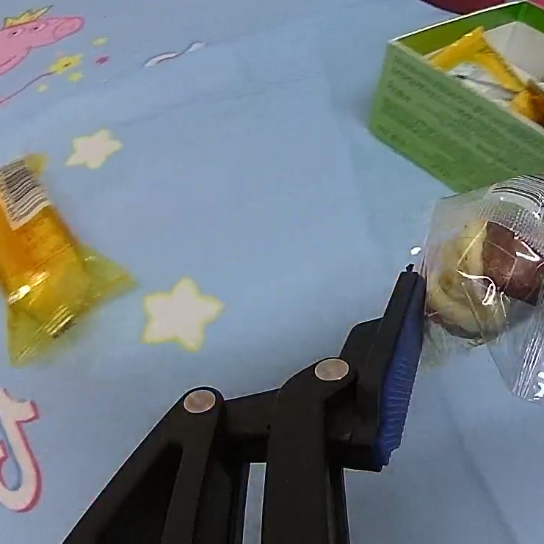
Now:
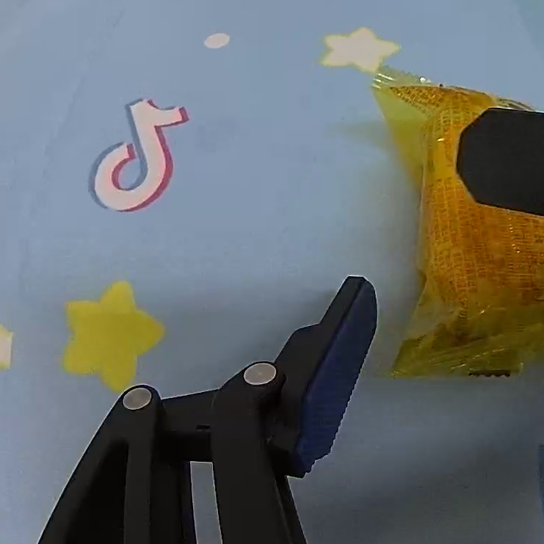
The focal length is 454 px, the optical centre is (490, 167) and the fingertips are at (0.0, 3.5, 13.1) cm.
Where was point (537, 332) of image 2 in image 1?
out of view
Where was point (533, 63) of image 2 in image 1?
[375, 283]
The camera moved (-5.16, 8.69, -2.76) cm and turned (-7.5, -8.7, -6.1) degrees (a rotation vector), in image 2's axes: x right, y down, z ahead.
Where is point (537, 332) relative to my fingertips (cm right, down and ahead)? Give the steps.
Match in image 1: out of view, so can't triangulate
Estimated depth ≈ 13.0 cm
Right of the camera ≈ 1.4 cm
Down from the camera ≈ 5.0 cm
From the fingertips = (right, down, depth) - fingertips = (1.4, 5.0, 13.0) - (0.0, 3.5, 13.1) = (1.4, 1.5, -0.1) cm
Would closing now pinch that exact spot? maybe
